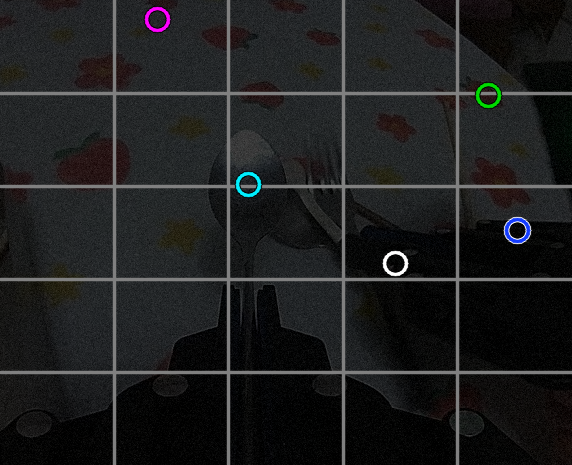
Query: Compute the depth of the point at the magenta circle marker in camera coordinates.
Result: ~38.6 cm.
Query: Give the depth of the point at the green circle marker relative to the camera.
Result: ~42.0 cm.
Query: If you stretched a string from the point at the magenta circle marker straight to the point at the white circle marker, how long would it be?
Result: ~34.1 cm.
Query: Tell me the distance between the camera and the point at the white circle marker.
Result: ~19.9 cm.
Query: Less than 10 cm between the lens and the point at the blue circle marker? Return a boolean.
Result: False
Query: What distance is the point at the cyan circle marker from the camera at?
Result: ~16.0 cm.
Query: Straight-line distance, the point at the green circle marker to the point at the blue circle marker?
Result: ~27.7 cm.
